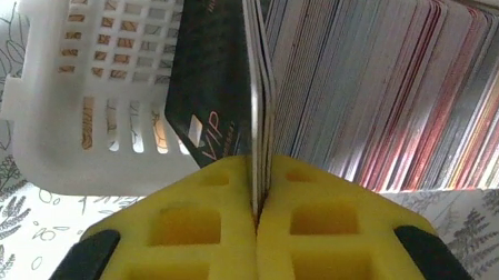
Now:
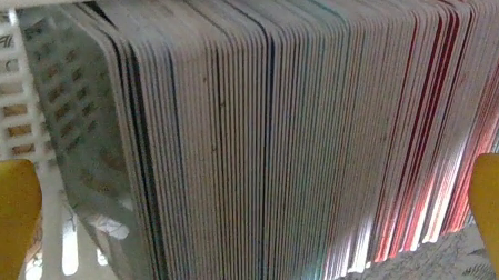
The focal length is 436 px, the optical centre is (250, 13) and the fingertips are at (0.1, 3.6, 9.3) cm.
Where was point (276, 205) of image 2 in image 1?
[312, 106]
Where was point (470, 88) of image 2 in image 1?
[440, 64]
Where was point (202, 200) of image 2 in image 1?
[279, 77]
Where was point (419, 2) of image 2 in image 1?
out of view
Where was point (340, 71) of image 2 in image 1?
[371, 20]
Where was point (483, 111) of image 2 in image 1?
[445, 90]
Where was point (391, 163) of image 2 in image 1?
[384, 105]
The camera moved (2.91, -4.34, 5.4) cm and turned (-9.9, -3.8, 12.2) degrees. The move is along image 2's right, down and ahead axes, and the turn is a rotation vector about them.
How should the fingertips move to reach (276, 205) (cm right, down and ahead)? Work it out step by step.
Same point in image 1: (312, 106)
Lens distortion: small
Corrected for the turn = (312, 106) rotated by (9.9, 3.8, -12.2) degrees = (351, 12)
Disparity in y = 12 - 205 = -193 px
Pixels from centre = 12 - 13 = -1 px
Depth = (focal length * move down - pixels from centre * move ahead) / disparity = (436 * (-4.34) - (-1) * 5.4) / (-193) = (-1892.24 - (-5.4)) / (-193) = -1886.84 / (-193) = 9.8 cm
Right of the camera = (x - centre x) * depth / focal length = (276 - 250) * 9.8 / 436 = 0.6 cm
Down from the camera = (y - centre y) * depth / focal length = (205 - 13) * 9.8 / 436 = 4.3 cm
From the fingertips = (right, down, depth) - fingertips = (0.6, 4.3, 9.8) - (0.1, 3.6, 9.3) = (0.5, 0.7, 0.5) cm
Would the fingertips close on that exact spot? yes
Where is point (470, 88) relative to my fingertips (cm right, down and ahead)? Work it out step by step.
Same point in image 1: (440, 64)
Lens distortion: small
Corrected for the turn = (440, 64) rotated by (9.9, 3.8, -12.2) degrees = (475, -57)
Disparity in y = -57 - 88 = -145 px
Pixels from centre = -57 - 13 = -70 px
Depth = (focal length * move down - pixels from centre * move ahead) / disparity = (436 * (-4.34) - (-70) * 5.4) / (-145) = (-1892.24 - (-378)) / (-145) = -1514.24 / (-145) = 10.4 cm
Right of the camera = (x - centre x) * depth / focal length = (470 - 250) * 10.4 / 436 = 5.2 cm
Down from the camera = (y - centre y) * depth / focal length = (88 - 13) * 10.4 / 436 = 1.8 cm
From the fingertips = (right, down, depth) - fingertips = (5.2, 1.8, 10.4) - (0.1, 3.6, 9.3) = (5.1, -1.8, 1.1) cm
Would the fingertips close on that exact spot? no
